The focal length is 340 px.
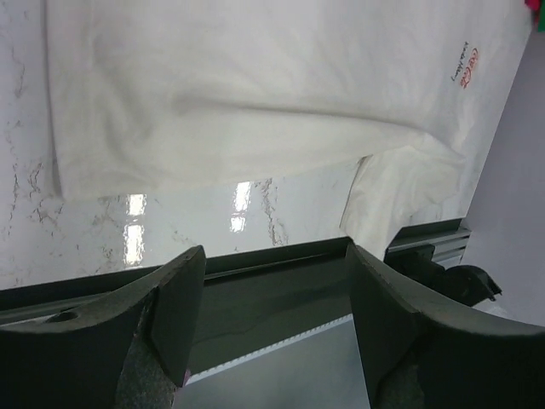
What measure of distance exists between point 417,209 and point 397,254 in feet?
0.299

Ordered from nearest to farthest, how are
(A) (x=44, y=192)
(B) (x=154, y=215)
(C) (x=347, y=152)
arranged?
1. (A) (x=44, y=192)
2. (B) (x=154, y=215)
3. (C) (x=347, y=152)

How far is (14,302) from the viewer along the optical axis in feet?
0.817

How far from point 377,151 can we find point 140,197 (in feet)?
1.000

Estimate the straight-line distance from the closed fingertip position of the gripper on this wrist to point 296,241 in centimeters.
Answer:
28.1

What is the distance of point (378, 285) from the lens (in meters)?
0.099

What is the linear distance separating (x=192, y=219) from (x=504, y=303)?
0.810m

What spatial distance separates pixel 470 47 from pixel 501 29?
11.2 centimetres

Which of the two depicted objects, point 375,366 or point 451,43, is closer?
point 375,366

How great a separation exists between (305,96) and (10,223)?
0.281 m

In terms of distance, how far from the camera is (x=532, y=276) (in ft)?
2.430

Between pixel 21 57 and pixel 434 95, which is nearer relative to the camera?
pixel 21 57

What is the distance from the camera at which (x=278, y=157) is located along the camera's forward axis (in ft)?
1.181

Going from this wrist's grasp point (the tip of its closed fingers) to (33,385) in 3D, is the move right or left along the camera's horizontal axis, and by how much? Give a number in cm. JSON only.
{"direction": "left", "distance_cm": 3.5}

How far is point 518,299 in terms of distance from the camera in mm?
767

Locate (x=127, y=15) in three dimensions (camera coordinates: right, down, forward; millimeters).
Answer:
(-105, -133, 231)

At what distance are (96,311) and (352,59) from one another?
1.258ft

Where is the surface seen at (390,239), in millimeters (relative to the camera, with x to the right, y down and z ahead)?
(193, 57, 568)

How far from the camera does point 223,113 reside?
303 mm

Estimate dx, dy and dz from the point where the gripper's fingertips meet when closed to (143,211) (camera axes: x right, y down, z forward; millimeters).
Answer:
(-114, -14, 137)

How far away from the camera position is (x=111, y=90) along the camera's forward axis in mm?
240

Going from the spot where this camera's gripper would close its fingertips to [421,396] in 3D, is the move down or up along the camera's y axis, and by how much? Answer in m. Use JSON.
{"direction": "down", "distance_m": 0.024}

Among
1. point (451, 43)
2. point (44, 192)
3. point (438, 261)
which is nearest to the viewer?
point (44, 192)

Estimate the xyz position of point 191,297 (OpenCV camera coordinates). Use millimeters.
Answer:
(-32, 34, 123)

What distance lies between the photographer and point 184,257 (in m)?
0.120

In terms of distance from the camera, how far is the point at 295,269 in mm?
442

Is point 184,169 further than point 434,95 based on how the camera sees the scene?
No
